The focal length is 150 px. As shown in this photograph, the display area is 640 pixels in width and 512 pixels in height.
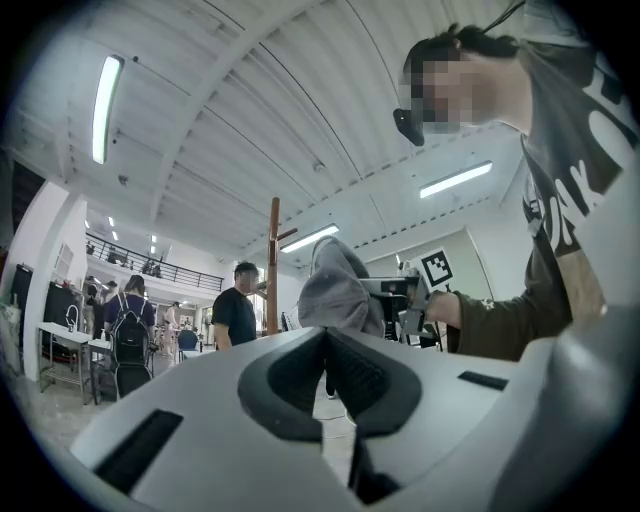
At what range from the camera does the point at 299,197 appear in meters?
2.12

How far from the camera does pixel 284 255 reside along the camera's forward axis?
12.266ft

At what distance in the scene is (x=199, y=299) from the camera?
18.314ft

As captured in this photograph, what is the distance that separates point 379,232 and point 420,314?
331.1 centimetres

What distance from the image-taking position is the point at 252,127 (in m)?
1.14

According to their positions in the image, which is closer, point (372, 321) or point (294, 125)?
point (372, 321)

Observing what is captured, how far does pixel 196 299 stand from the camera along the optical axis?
5479 mm

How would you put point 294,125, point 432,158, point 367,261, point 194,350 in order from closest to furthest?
1. point 294,125
2. point 432,158
3. point 194,350
4. point 367,261

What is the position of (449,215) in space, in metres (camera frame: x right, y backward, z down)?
(2.927, -2.799, -0.896)

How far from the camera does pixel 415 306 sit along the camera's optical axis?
22.7cm

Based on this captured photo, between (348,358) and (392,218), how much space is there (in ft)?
10.45

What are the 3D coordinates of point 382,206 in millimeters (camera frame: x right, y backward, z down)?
(1061, -2466, -840)

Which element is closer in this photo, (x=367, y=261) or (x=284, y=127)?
(x=284, y=127)

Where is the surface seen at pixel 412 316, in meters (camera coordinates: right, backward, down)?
(0.164, -0.237, 0.112)

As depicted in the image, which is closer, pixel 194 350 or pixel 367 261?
pixel 194 350

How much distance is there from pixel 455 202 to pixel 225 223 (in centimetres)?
399.4

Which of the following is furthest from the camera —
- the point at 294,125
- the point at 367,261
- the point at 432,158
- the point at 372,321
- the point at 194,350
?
the point at 367,261

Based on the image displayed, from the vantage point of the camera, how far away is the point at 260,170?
5.317 feet

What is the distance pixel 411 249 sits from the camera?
3294mm

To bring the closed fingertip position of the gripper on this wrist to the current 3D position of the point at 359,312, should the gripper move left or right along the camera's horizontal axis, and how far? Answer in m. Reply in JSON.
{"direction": "right", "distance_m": 0.043}

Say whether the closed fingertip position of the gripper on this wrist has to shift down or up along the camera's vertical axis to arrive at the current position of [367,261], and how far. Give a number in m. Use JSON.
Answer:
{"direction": "down", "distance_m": 0.123}

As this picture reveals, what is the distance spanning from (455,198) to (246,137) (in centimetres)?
305.4

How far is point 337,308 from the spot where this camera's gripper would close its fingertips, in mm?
93

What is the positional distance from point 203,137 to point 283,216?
1589mm

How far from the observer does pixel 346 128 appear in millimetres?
1275

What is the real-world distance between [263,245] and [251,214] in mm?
701

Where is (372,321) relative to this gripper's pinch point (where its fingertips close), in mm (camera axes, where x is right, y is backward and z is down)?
(71, -108, 51)
